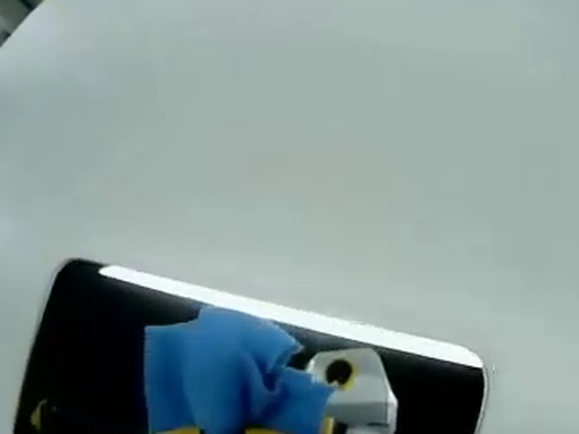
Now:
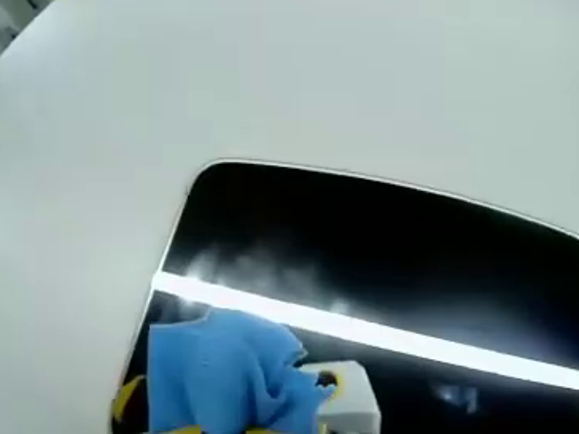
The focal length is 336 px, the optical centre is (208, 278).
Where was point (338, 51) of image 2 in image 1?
[210, 106]
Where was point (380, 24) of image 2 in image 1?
[274, 55]
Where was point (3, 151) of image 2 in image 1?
out of view
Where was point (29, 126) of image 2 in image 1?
out of view
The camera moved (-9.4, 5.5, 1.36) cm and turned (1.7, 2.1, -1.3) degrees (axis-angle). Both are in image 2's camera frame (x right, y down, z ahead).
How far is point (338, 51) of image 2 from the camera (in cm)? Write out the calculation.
Same point in image 1: (210, 106)
Lens distortion: too large to triangulate
Estimated depth ~ 18.2 cm
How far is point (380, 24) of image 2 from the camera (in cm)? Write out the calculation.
Same point in image 1: (274, 55)
Lens distortion: too large to triangulate
Estimated depth ~ 18.0 cm
